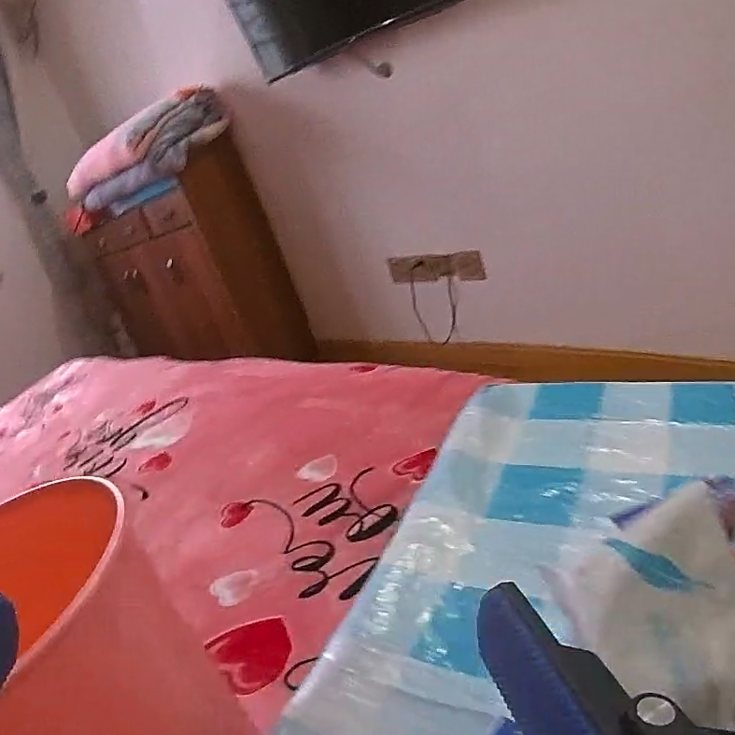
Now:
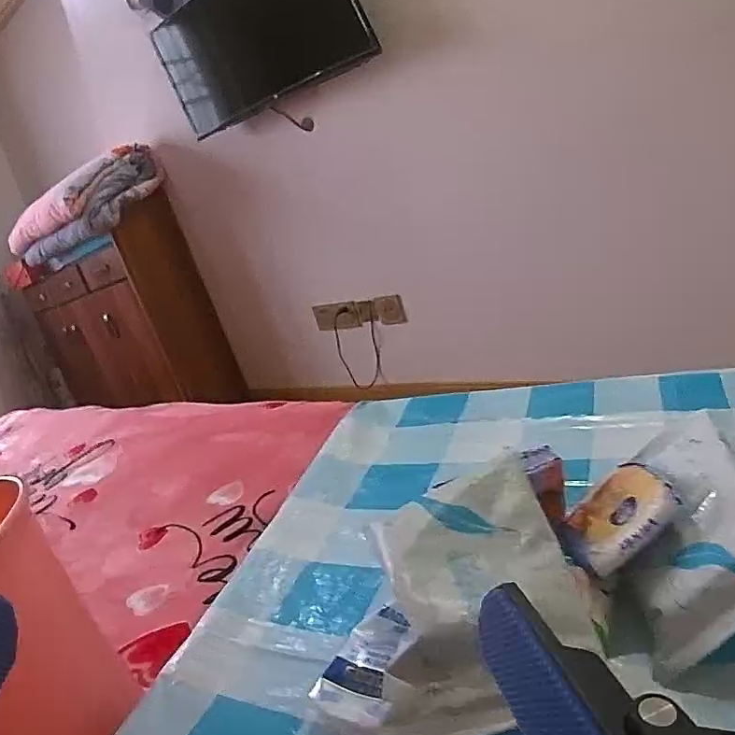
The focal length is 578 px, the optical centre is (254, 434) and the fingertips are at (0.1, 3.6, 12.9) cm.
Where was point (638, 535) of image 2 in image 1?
out of view
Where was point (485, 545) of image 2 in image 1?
[684, 605]
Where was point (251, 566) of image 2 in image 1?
[382, 583]
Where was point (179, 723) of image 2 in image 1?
out of view
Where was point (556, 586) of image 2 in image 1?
out of view
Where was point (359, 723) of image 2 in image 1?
out of view
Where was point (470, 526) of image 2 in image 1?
[668, 580]
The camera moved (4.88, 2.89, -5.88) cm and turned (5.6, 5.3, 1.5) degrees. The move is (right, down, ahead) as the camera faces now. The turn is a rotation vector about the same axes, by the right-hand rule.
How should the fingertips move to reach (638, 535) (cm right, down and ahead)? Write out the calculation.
Match in image 1: out of view, so can't triangulate
Depth ≈ 20.9 cm
Right of the camera ≈ 16.8 cm
Down from the camera ≈ 4.4 cm
Offset = (right, down, depth) - fingertips = (16.8, 4.4, 20.9) - (0.1, 3.6, 12.9) = (16.7, 0.8, 8.0) cm
Between the fingers? no
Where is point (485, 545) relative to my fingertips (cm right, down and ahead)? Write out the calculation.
Match in image 1: (684, 605)
Lens distortion: too large to triangulate
Depth ≈ 23.2 cm
Right of the camera ≈ 9.9 cm
Down from the camera ≈ 4.8 cm
Offset = (right, down, depth) - fingertips = (9.9, 4.8, 23.2) - (0.1, 3.6, 12.9) = (9.8, 1.2, 10.3) cm
Between the fingers? no
